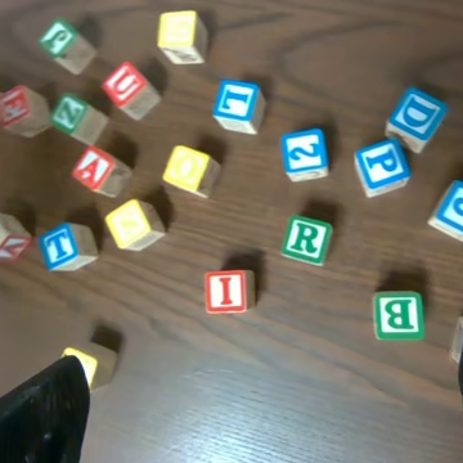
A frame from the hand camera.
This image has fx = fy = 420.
* **the blue block @ (59, 245) lateral offset from jaws:** Left: 16 cm
* **EE vertical move in image to aim at the cube @ (413, 122):** Up
* **side offset the cube @ (413, 122):** Right: 10 cm
